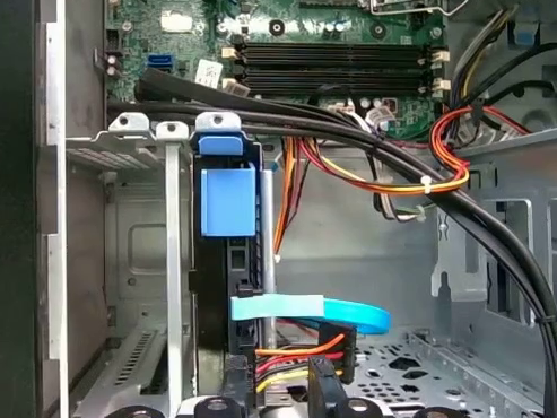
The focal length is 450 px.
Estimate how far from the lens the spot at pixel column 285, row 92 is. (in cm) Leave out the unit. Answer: 31.1
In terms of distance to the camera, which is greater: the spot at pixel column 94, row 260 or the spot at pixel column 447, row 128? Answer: spot at pixel column 447, row 128
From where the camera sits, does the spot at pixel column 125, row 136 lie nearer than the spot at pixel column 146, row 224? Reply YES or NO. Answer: YES
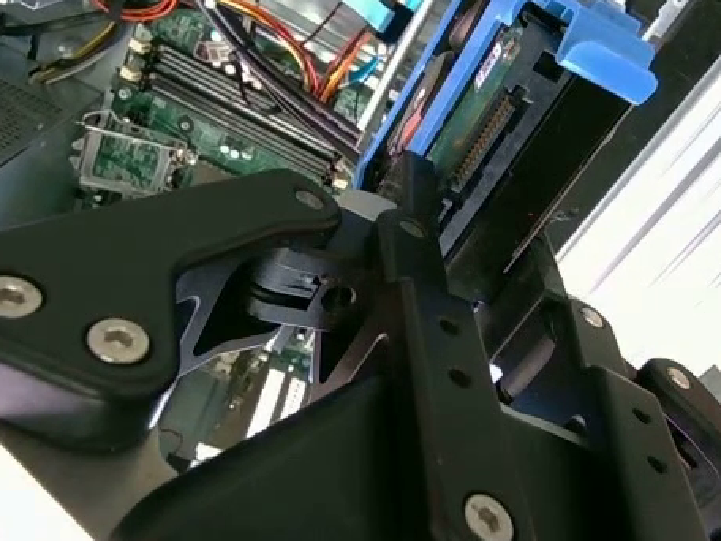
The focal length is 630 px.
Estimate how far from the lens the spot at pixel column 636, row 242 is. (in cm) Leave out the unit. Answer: 45.9
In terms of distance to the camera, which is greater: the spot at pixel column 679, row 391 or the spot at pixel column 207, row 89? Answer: spot at pixel column 207, row 89
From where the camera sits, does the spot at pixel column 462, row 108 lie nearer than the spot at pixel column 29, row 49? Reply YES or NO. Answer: YES
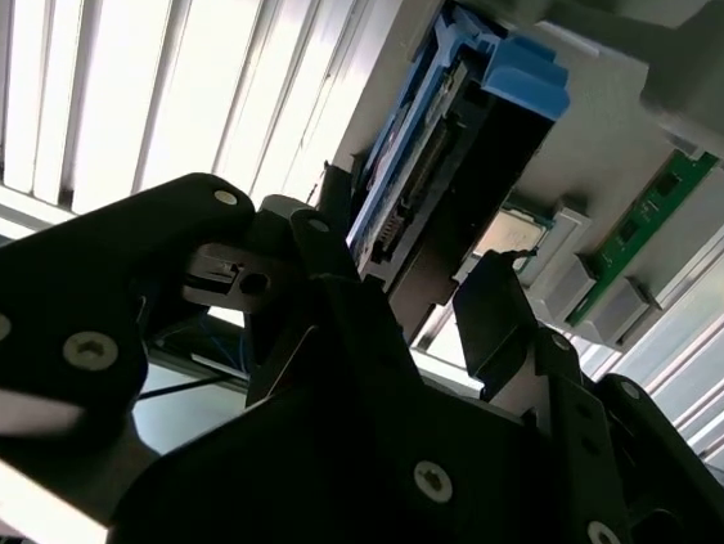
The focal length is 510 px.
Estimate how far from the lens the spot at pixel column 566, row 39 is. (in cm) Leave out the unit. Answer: 22.4
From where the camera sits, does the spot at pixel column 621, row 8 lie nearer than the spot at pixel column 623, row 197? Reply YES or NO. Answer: YES
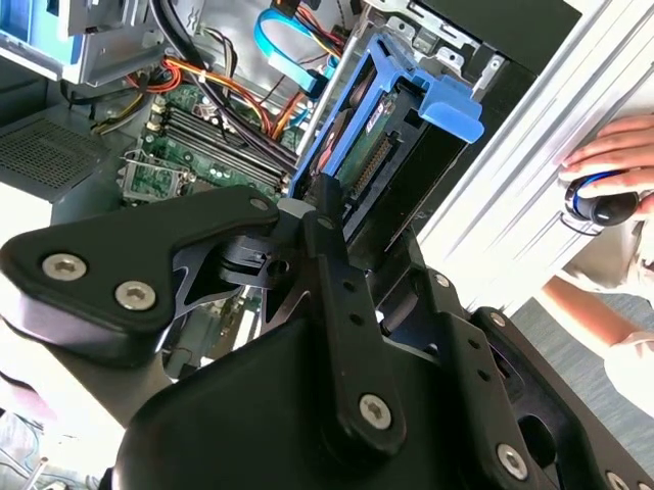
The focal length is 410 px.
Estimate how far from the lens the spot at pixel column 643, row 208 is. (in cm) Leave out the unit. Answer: 41.0
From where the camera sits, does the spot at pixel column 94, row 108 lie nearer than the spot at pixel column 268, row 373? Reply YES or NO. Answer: NO
